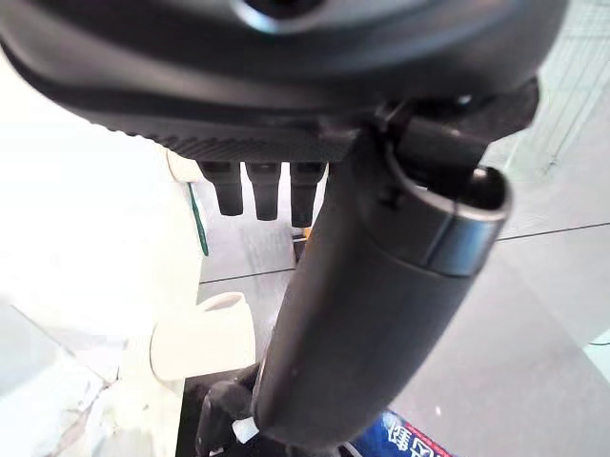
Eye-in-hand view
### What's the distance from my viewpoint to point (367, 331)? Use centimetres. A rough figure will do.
approximately 7 cm

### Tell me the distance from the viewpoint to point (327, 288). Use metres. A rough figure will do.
approximately 0.07 m

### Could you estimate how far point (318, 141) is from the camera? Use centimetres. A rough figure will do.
approximately 6 cm

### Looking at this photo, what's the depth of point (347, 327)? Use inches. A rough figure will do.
approximately 3 in

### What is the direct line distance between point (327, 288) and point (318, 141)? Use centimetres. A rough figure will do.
approximately 3 cm

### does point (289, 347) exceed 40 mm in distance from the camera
yes

